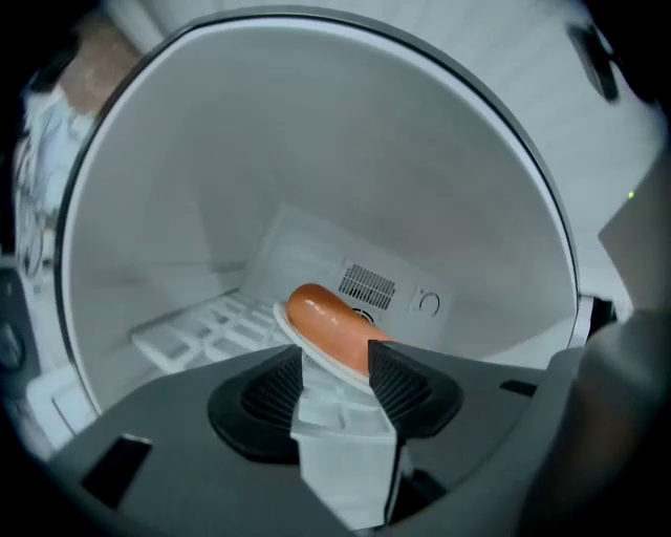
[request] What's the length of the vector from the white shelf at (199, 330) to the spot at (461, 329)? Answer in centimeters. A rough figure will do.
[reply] 35
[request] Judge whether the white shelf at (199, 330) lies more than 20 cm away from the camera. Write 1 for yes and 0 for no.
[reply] 0
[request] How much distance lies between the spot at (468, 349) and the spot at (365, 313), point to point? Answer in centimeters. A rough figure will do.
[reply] 18
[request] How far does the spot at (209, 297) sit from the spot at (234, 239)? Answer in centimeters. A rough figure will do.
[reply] 6
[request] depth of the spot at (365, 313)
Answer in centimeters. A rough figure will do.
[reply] 23
